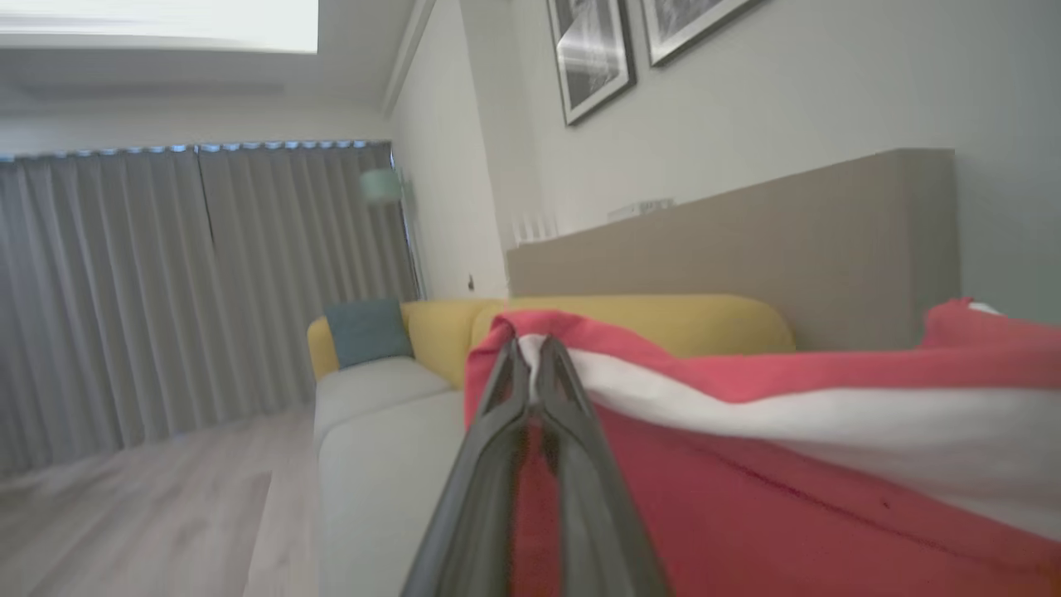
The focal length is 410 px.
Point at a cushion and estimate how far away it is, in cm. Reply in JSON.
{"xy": [366, 326], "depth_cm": 263.2}
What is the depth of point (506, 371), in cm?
9.3
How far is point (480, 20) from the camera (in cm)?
190.3
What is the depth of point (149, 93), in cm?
276.0
